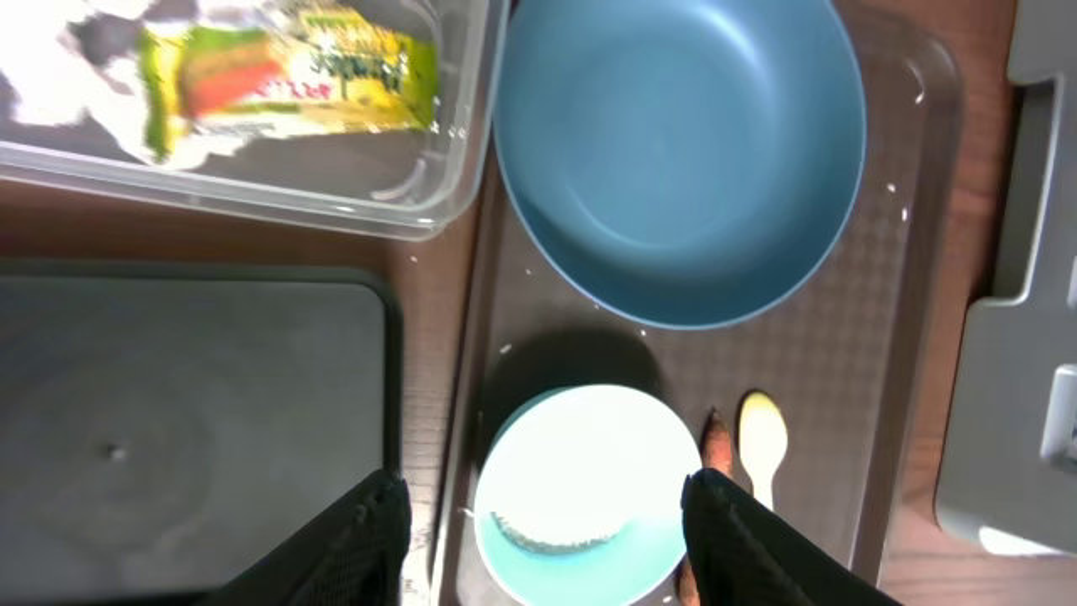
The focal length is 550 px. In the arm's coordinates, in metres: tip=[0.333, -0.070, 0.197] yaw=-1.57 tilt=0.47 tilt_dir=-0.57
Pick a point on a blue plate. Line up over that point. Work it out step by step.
Blue plate: at (679, 115)
Spot straight below the gripper: (438, 343)
Offset right in the picture ≈ 0.136 m
Offset up in the picture ≈ 0.129 m
Picture right, in the arm's axes = (cos(yaw), sin(yaw)) = (cos(-1.57), sin(-1.57)) = (0.001, -1.000)
Picture up, in the arm's axes = (-sin(yaw), cos(yaw)) = (1.000, 0.001)
Move = offset right × picture right + offset up × picture up = 0.136 × (0.001, -1.000) + 0.129 × (1.000, 0.001) = (0.129, -0.136) m
New position = tip + move = (0.333, -0.070) + (0.129, -0.136) = (0.462, -0.206) m
Distance to move = √(0.129² + (-0.136)²) = 0.187 m
Lined up before the move (within 0.02 m)? 0.187 ≥ 0.02, so no
